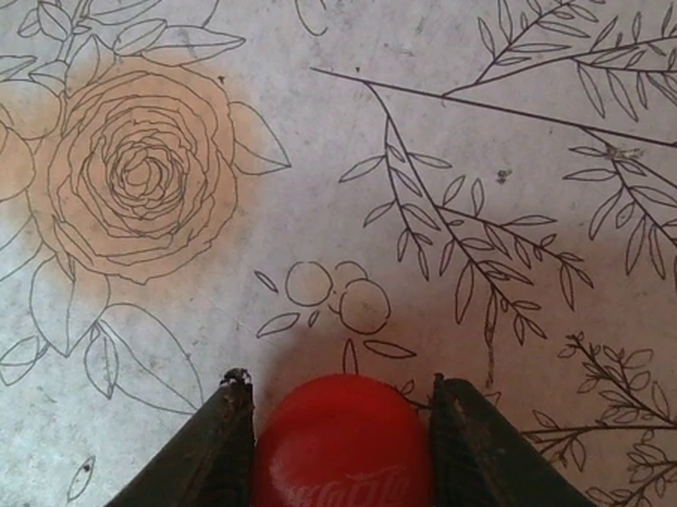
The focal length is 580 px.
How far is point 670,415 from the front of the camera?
0.321 feet

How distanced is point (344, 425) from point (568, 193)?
2.12 inches

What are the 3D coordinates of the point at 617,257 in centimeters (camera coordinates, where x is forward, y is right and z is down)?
(9.9, 4.7, 0.1)

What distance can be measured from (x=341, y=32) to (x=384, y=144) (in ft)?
0.073

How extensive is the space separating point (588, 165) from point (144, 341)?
0.084 m

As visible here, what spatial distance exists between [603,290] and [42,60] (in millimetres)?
110

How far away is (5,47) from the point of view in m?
0.108

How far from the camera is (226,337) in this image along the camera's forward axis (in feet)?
0.340

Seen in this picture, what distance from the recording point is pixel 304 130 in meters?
0.103

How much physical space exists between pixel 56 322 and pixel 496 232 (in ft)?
0.264

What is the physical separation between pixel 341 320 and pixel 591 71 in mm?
62

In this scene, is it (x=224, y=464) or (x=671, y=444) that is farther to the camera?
(x=671, y=444)

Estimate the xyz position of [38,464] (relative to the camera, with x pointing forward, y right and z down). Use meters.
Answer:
(0.106, -0.054, 0.038)

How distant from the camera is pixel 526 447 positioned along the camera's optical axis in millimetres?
69

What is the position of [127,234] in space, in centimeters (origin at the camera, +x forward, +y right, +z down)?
(10.5, -3.8, -0.4)

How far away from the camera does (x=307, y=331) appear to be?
4.04 inches

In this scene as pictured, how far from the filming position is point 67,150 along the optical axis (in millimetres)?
107

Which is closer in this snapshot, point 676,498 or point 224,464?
point 224,464

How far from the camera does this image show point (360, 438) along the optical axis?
88 mm

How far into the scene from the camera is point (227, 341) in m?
0.104
